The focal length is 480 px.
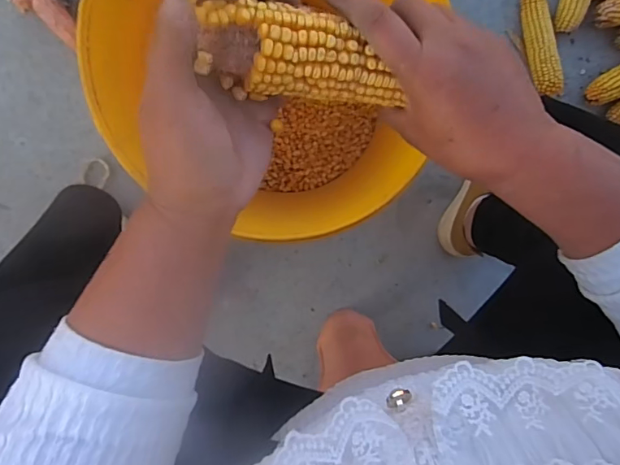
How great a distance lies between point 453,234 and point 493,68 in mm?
474

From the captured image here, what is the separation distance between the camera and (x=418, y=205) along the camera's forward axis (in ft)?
2.433

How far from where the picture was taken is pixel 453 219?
70.3 cm

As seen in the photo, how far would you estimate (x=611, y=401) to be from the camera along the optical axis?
0.670 feet

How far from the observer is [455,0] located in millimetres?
694

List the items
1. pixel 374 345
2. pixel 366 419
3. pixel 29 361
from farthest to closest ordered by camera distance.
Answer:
1. pixel 374 345
2. pixel 29 361
3. pixel 366 419

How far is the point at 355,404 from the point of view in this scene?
24.4 centimetres

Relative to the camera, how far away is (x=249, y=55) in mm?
253

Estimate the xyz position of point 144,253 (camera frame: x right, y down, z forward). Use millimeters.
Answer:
(-84, 9, 263)

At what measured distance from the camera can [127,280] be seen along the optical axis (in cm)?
26.6

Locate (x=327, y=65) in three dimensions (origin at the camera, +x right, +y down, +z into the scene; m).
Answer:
(0.011, -0.093, 0.258)

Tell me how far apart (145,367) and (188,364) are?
0.031 meters

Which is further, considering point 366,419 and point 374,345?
point 374,345

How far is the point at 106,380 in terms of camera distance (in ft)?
0.859

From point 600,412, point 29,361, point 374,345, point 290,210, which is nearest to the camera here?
point 600,412

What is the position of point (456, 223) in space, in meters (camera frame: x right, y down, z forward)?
(0.223, -0.016, 0.690)

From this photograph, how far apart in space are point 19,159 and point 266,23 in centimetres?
59.6

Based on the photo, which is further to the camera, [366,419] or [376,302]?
[376,302]

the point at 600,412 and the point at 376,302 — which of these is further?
the point at 376,302

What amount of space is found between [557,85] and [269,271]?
521 millimetres

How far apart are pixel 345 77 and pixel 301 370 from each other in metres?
0.586

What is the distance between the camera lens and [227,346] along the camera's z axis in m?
0.755

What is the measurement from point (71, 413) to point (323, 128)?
461 millimetres
